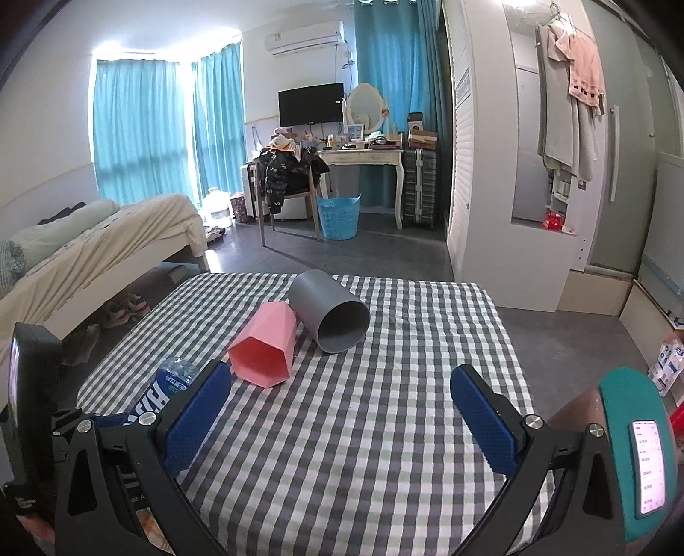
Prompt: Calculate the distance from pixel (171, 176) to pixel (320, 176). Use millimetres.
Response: 2275

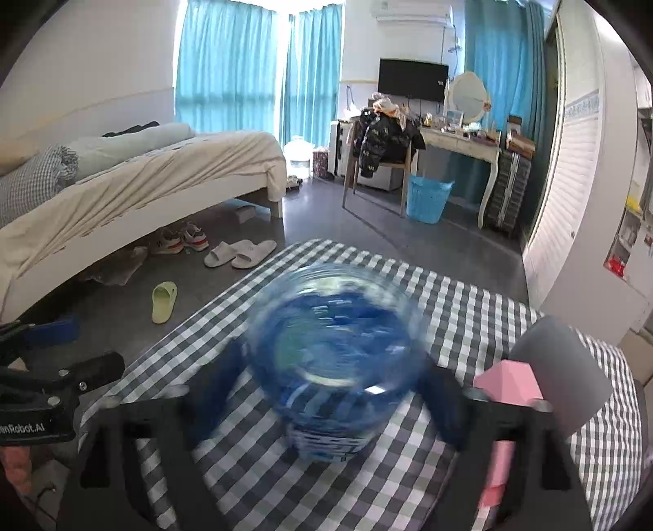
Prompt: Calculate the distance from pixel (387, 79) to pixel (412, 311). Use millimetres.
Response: 2857

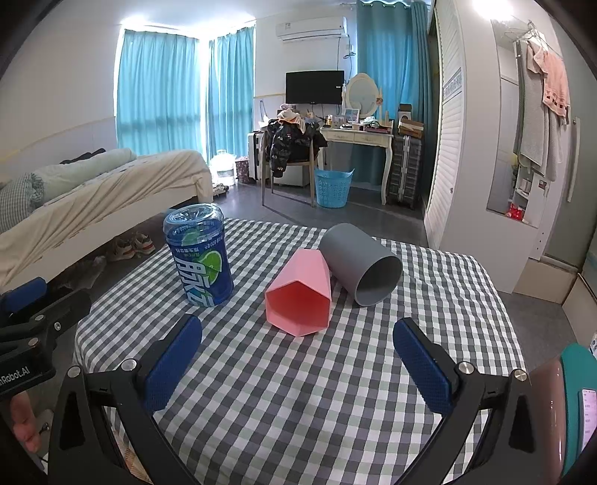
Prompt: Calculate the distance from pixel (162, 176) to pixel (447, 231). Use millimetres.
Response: 1711

